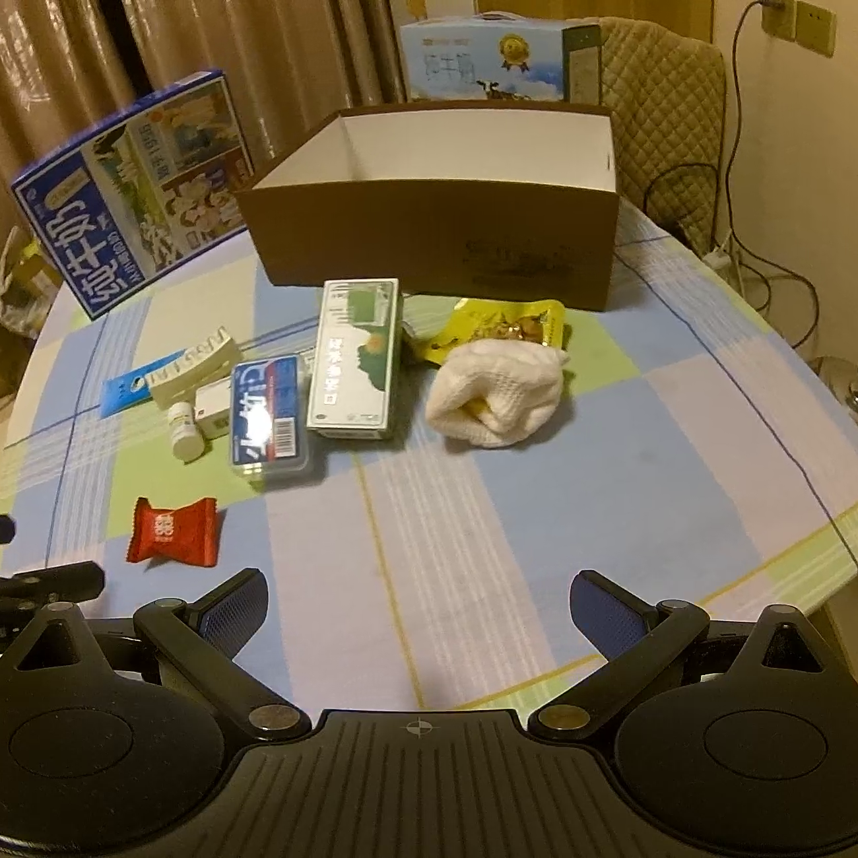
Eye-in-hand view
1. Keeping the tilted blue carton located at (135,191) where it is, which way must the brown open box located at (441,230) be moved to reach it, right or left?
Left.
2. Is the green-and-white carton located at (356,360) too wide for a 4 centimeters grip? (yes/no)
Yes.
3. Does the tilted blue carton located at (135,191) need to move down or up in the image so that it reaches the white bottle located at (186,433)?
Down.
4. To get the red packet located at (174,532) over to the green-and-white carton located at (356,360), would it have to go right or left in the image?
Right.
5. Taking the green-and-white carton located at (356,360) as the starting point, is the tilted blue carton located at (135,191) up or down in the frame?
Up.
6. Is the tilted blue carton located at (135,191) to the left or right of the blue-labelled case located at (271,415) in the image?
Left.
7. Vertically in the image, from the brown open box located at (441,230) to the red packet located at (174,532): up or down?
Down.
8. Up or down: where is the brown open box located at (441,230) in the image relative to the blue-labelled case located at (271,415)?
Up.
